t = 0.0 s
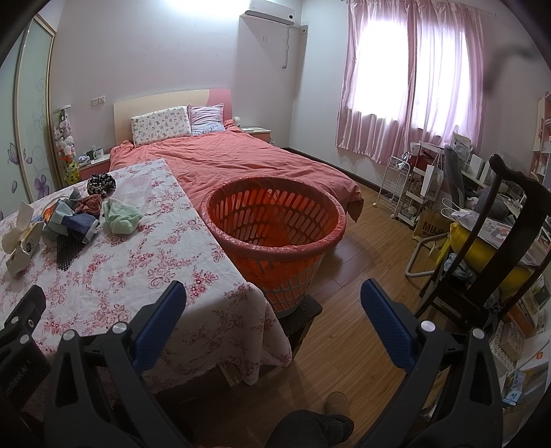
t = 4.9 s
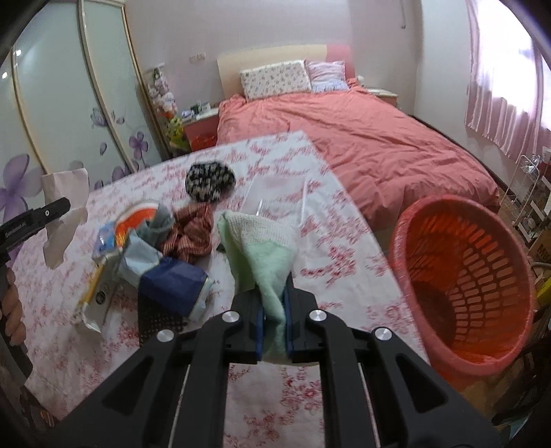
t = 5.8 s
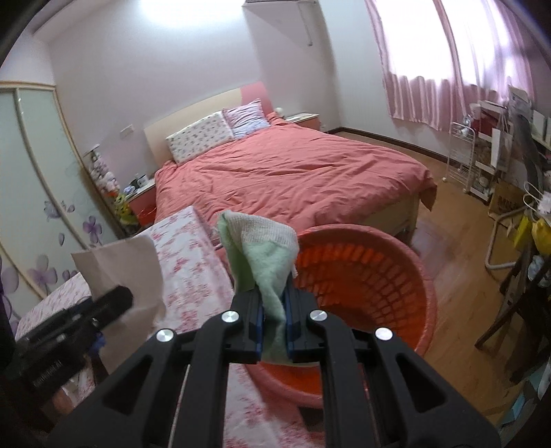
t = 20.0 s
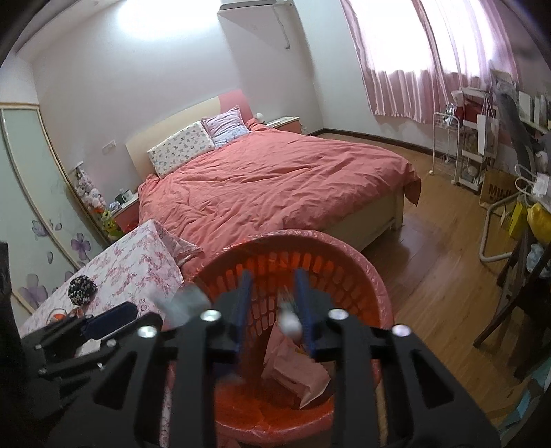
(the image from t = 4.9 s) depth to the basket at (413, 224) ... 26 centimetres
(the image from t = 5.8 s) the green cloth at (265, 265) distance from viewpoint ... 10 centimetres
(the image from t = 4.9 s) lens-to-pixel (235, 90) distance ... 188 centimetres
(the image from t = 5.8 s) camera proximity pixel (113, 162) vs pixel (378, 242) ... Pixel (378, 242)
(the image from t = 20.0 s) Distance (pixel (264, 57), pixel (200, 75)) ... 88 centimetres
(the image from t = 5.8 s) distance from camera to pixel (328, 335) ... 6 centimetres
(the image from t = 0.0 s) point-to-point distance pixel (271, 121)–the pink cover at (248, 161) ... 199 centimetres
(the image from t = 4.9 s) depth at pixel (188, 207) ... 26 centimetres
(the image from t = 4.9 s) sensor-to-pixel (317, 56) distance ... 171 centimetres
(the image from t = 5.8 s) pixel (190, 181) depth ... 152 centimetres
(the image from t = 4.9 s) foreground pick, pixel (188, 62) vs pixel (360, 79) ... Pixel (188, 62)
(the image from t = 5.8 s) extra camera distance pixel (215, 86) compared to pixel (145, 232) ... 148 centimetres
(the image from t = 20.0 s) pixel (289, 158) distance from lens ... 124 centimetres
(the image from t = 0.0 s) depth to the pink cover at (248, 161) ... 139 centimetres
